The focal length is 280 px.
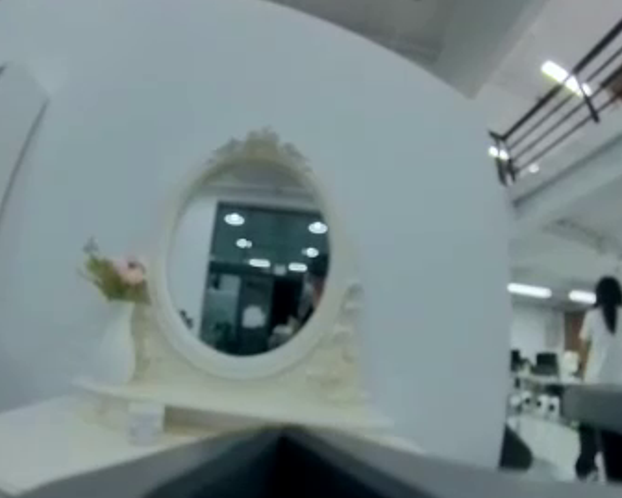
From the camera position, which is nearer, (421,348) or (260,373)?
(260,373)

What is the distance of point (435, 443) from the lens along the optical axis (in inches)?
26.57

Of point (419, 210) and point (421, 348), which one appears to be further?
point (419, 210)

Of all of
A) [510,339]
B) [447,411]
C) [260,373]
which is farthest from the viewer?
[510,339]

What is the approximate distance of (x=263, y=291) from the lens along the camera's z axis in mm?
738

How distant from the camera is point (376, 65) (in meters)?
1.068

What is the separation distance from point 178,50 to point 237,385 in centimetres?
126.5

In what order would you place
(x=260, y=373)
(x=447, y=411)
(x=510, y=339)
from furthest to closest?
1. (x=510, y=339)
2. (x=447, y=411)
3. (x=260, y=373)

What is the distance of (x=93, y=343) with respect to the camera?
2.008 ft

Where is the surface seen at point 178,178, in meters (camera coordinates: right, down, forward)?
(-0.398, -0.225, 0.793)

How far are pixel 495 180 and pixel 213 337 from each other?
3.681 feet

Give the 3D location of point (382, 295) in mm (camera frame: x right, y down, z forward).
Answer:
(203, 128, 779)

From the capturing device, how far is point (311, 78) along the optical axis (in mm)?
990

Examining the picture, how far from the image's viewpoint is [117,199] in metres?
0.749

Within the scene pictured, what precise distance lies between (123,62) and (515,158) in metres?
4.039

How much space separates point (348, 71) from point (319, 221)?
0.675 metres

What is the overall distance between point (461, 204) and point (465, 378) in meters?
0.566

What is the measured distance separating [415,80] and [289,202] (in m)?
0.798

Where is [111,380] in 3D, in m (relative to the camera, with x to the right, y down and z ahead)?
(-0.453, 0.293, 0.495)

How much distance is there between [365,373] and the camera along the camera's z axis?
706mm

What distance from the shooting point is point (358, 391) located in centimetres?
64.2

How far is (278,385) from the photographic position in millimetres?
624

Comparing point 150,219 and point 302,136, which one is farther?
point 302,136
